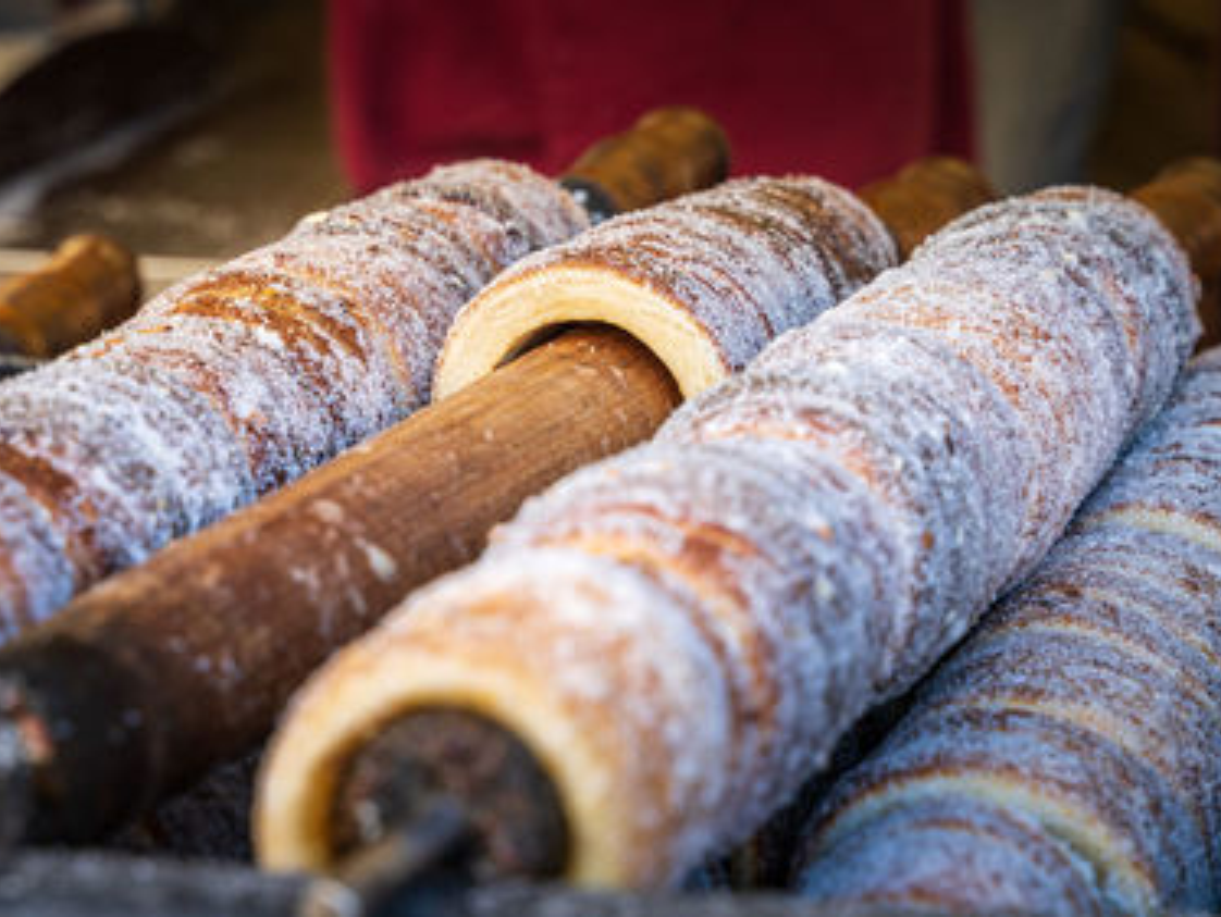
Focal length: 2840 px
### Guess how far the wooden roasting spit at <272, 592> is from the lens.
77.8 centimetres.

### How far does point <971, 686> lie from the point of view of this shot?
87.7 centimetres.

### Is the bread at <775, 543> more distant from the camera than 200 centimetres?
No.

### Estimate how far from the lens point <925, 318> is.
90.0 centimetres.

